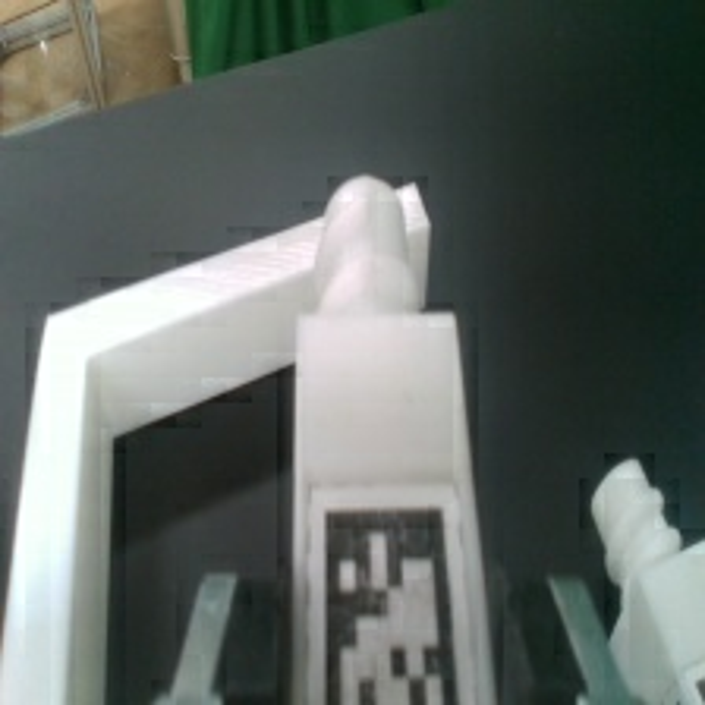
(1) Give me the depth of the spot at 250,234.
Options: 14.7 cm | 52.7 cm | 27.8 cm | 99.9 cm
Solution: 27.8 cm
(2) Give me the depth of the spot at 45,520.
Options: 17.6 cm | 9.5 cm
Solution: 17.6 cm
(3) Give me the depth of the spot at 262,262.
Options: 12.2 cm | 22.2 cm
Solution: 22.2 cm
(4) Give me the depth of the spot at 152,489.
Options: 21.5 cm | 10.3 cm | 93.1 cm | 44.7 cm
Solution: 21.5 cm
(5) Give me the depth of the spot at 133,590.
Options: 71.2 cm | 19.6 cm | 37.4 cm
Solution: 19.6 cm
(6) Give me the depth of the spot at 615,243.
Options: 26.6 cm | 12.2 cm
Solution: 26.6 cm
